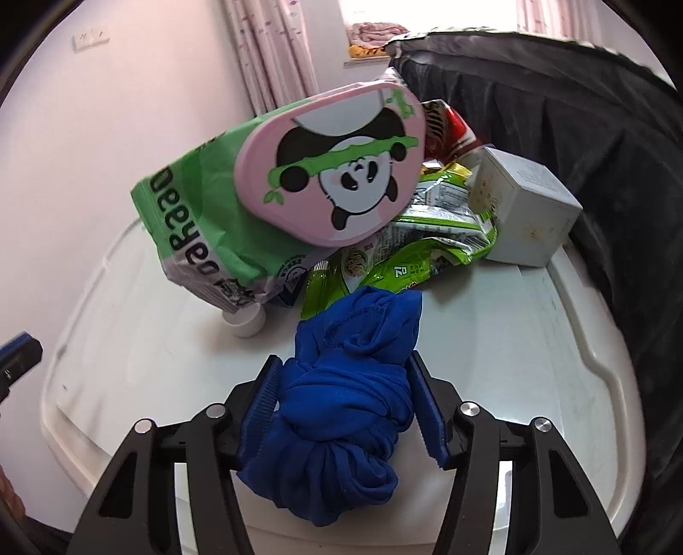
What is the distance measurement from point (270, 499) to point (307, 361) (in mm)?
67

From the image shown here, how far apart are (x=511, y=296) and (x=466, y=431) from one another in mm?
120

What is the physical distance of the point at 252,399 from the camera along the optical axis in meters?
0.08

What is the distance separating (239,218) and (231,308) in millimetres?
54

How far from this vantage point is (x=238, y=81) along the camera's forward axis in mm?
1159

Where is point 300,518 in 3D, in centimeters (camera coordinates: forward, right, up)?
(9.4, -2.2, -11.2)

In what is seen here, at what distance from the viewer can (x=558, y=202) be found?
0.372 feet

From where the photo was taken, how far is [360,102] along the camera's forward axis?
0.302 feet

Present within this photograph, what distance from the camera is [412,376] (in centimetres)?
10.1

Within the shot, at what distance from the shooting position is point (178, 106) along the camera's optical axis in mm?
717

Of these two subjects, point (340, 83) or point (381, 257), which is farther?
point (340, 83)

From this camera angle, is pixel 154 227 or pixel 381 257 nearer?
pixel 154 227

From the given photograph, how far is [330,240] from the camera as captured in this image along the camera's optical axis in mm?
113

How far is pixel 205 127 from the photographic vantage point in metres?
0.94

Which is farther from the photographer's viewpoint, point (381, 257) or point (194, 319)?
point (194, 319)

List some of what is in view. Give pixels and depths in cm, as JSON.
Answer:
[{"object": "green wipes pack", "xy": [201, 214], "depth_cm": 9.2}, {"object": "grey box", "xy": [525, 214], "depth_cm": 12.5}]

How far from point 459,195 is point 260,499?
0.21 meters

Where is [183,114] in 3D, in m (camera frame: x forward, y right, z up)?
(0.766, -0.689, 0.775)
